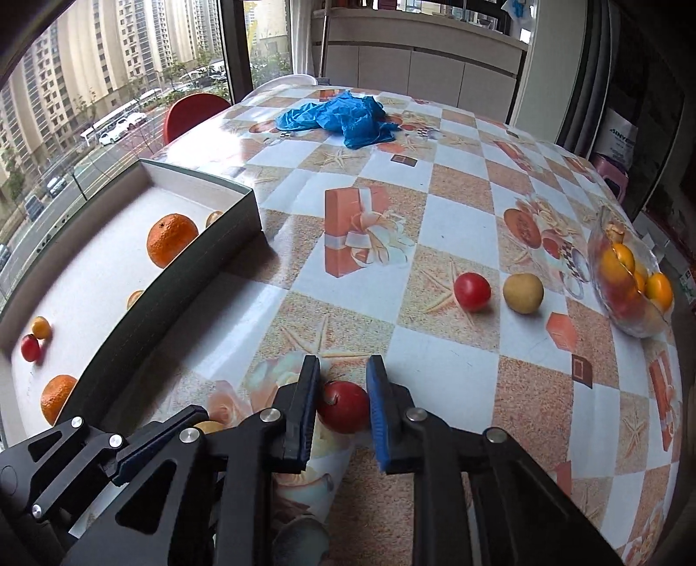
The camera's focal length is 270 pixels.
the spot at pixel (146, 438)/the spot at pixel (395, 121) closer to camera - the spot at pixel (146, 438)
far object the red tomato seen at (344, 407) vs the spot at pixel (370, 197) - the spot at pixel (370, 197)
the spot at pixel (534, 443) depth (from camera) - 10 centimetres
